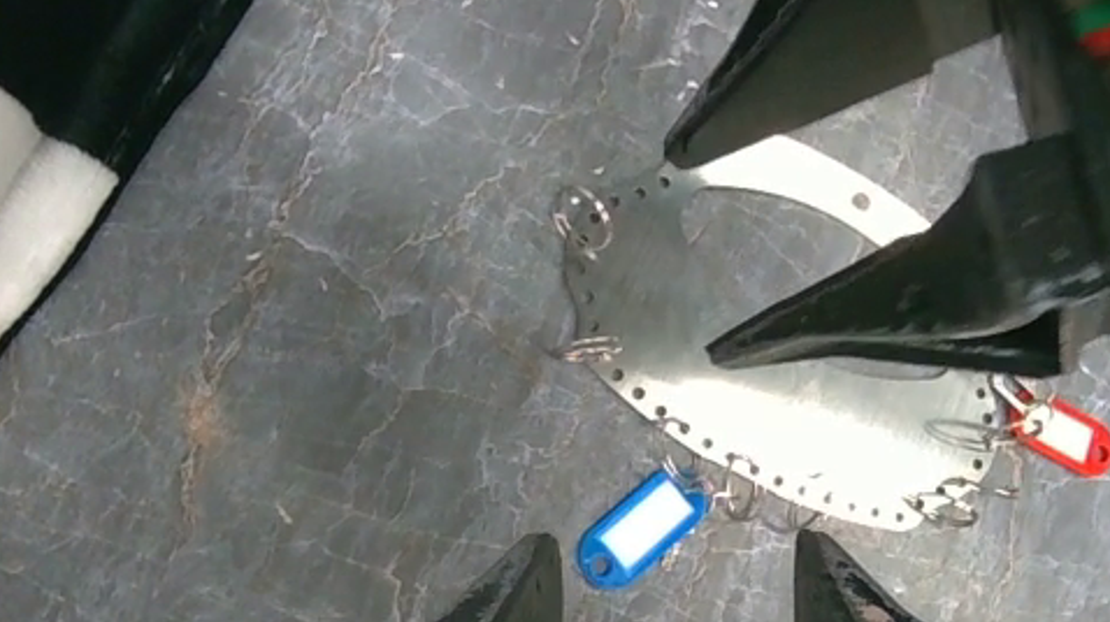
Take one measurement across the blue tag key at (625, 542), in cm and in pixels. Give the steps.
Physical size ≈ 4.5 cm
Endpoints: (586, 579), (686, 486)
Apparent size = √((686 − 586)² + (579 − 486)²) = 137 px
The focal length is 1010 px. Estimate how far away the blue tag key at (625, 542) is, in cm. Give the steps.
Distance from the camera = focal length × physical size / apparent size = 1010 × 4.5 / 137 = 33.2 cm
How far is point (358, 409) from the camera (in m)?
0.31
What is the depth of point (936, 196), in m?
0.37
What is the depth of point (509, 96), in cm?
33.0
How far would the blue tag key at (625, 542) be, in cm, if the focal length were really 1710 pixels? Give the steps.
Distance from the camera = focal length × physical size / apparent size = 1710 × 4.5 / 137 = 56.2 cm
